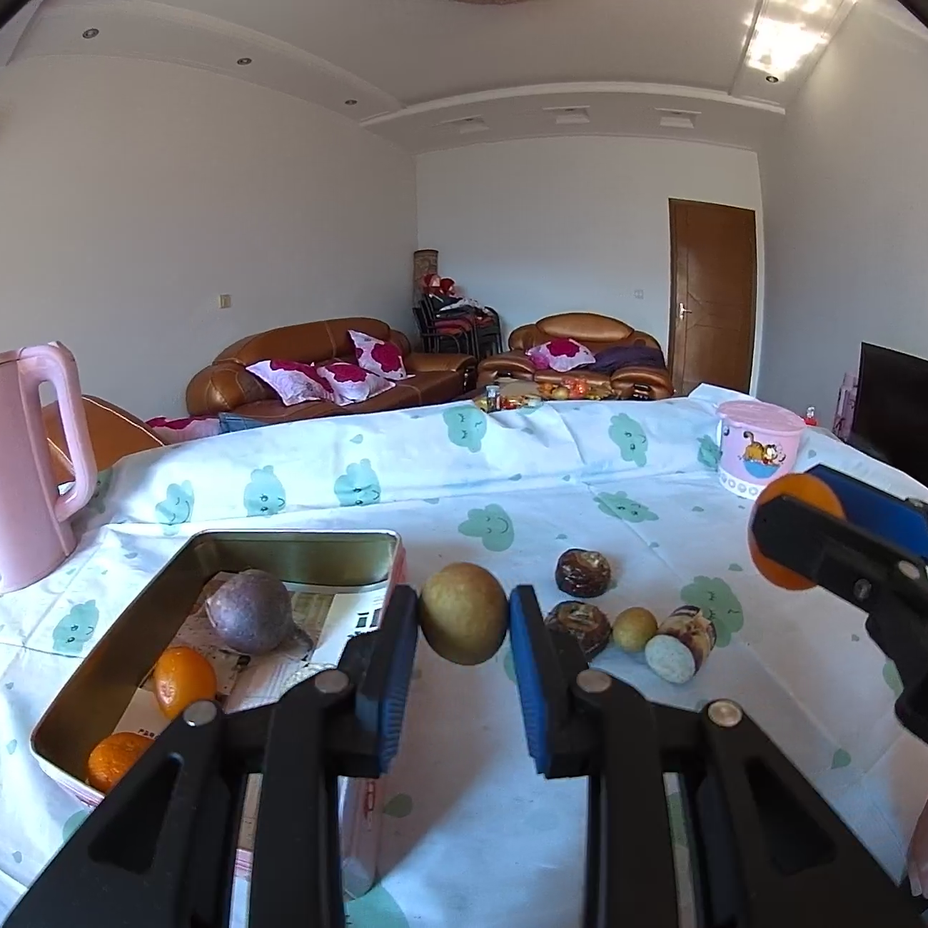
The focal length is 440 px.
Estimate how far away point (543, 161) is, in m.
3.400
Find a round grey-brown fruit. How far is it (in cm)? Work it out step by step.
Pixel: (460, 600)
Endpoints: (463, 562), (463, 664)
Size in pixels = 664 - 562 = 102 px
Real size ≈ 2.8 cm
Distance = focal length × real size / size in pixels = 440 × 2.8 / 102 = 12.1 cm
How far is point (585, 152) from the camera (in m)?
3.216
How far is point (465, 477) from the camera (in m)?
0.414
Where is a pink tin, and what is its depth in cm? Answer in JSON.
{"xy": [758, 433], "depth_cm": 35.1}
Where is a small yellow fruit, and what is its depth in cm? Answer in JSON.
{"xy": [635, 623], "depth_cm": 21.1}
